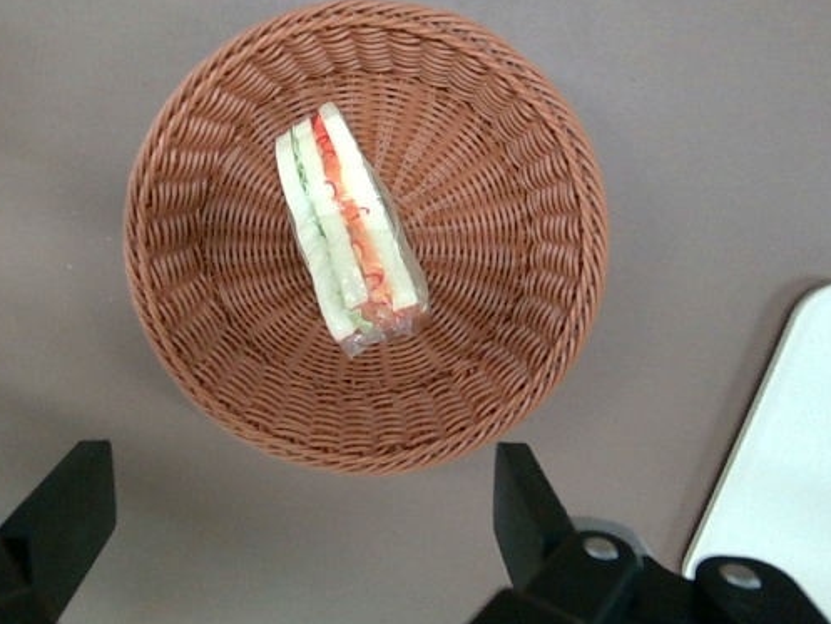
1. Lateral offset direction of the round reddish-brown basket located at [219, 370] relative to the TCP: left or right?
Left.
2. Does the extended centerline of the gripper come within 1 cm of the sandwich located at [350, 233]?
Nope
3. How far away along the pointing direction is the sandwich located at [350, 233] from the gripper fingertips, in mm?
About 180 mm.
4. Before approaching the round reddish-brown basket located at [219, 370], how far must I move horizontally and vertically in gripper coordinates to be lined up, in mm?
You'd move 77 mm left and 73 mm down.
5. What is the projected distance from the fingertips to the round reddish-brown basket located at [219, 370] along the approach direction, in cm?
25 cm or so.
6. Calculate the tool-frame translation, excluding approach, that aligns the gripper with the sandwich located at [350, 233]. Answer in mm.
Move the gripper 10 mm right and 29 mm up.
